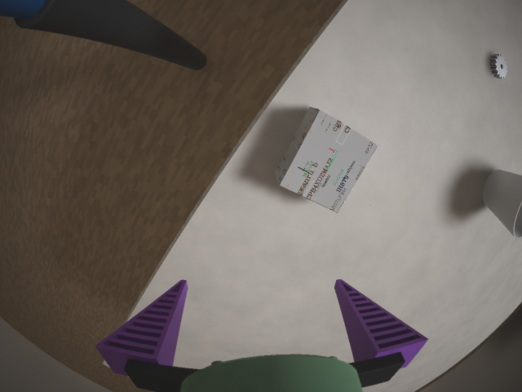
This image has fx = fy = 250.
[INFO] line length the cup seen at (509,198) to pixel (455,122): 4.9in.
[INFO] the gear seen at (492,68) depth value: 7.4in.
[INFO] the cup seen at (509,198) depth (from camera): 7.9in.
